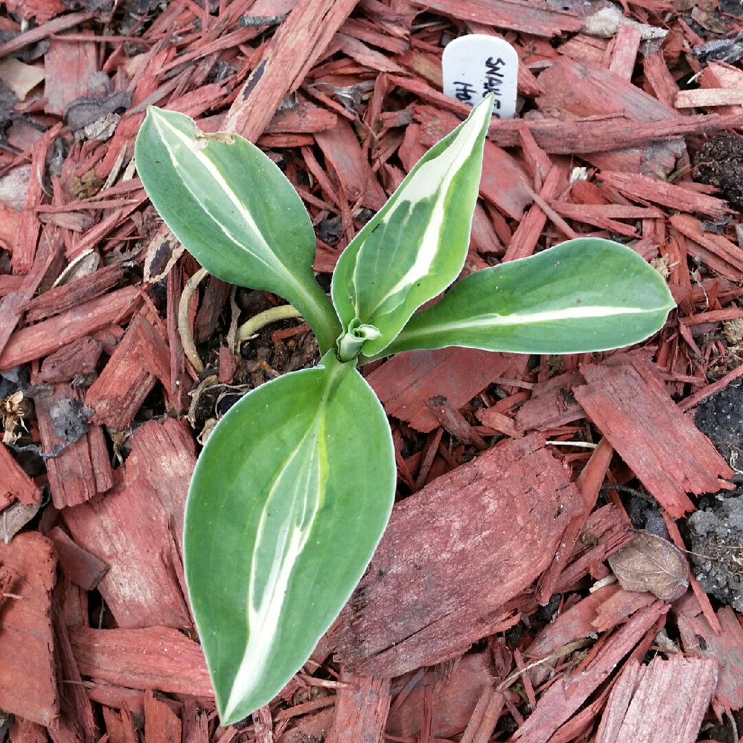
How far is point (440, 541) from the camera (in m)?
0.19
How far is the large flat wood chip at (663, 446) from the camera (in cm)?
20.0
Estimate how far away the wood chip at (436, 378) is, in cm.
20.4
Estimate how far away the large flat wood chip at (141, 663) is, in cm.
19.3
